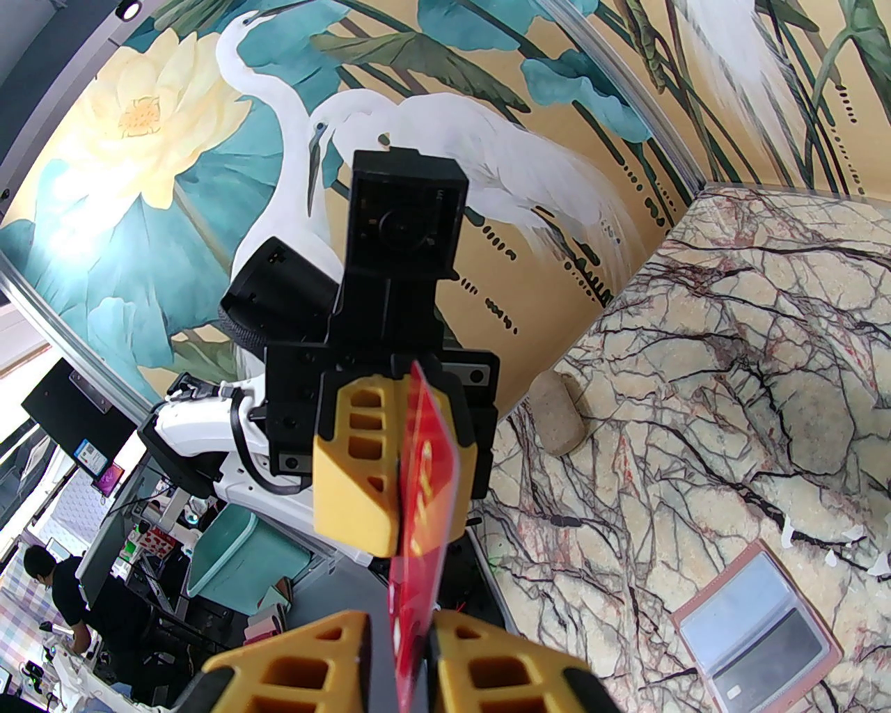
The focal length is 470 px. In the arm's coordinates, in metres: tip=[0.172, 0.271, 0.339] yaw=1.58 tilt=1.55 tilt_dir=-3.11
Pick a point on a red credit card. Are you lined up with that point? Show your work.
Red credit card: pixel (409, 617)
Going straight down, the gripper lands at: (714, 702)
Gap right in the image ≈ -0.001 m
Gap up in the image ≈ -0.006 m (measured parallel to the ground, though from here the point appears above the landing spot)
Image right, in the arm's axes = (cos(yaw), sin(yaw)) = (cos(1.58), sin(1.58)) = (-0.009, 1.000)
Image up, in the arm's axes = (-sin(yaw), cos(yaw)) = (-1.000, -0.009)
Move = gap right × image right + gap up × image up = -0.001 × (-0.009, 1.000) + (-0.006) × (-1.000, -0.009) = (0.006, -0.001) m
New position = tip + move = (0.172, 0.271) + (0.006, -0.001) = (0.178, 0.270) m
Distance to move = √(0.006² + (-0.001)²) = 0.006 m
Lined up (within 0.02 m)? 0.006 < 0.02, so yes
